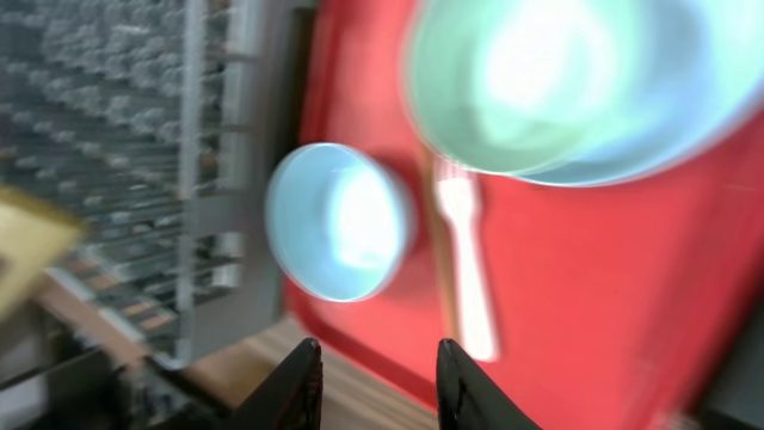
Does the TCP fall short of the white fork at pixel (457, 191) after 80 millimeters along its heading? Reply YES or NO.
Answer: YES
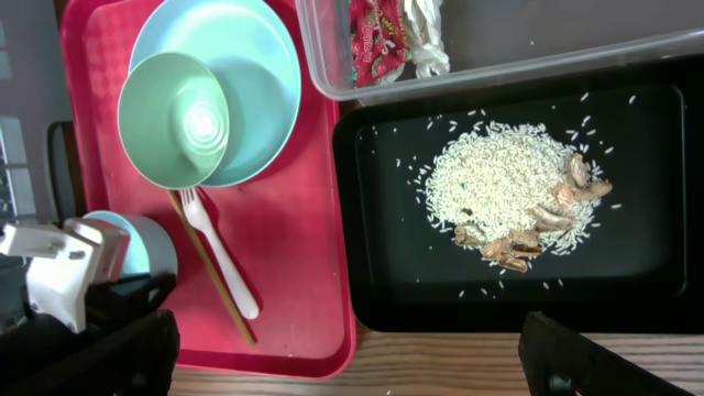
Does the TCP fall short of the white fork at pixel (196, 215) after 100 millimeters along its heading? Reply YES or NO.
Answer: YES
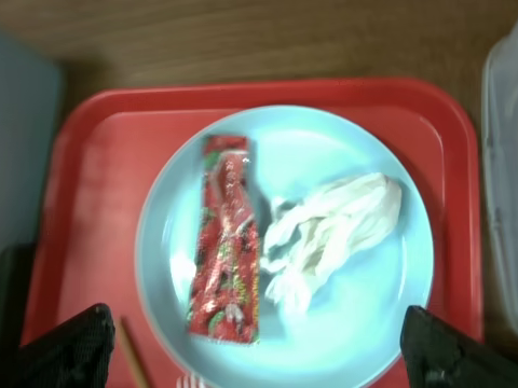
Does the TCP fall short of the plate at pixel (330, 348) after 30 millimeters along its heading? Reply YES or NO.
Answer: YES
